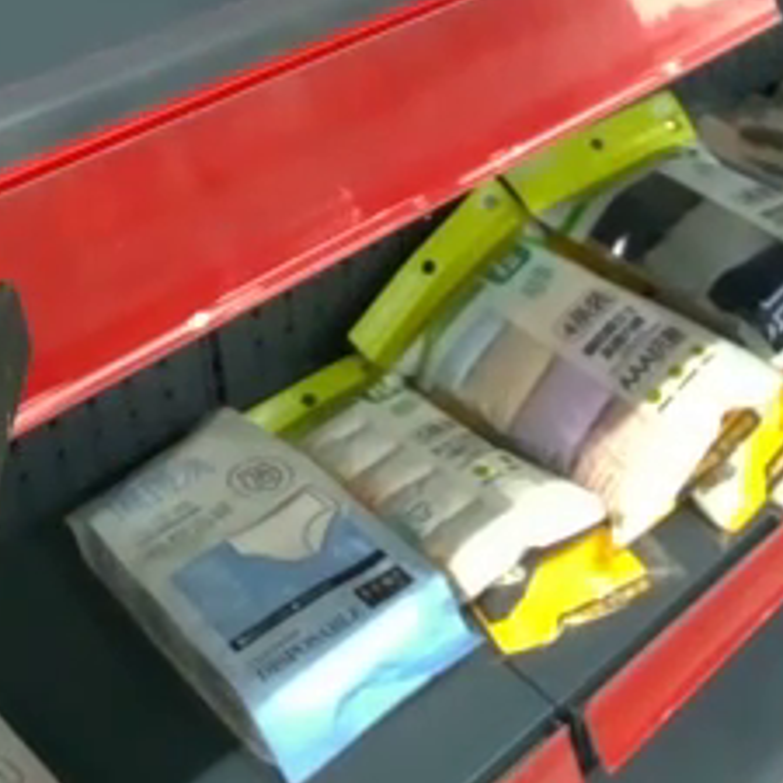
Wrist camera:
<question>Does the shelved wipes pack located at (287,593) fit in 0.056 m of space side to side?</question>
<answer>No</answer>
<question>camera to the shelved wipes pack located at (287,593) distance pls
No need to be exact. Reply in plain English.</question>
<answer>In camera coordinates, the shelved wipes pack located at (287,593) has a depth of 0.58 m.</answer>
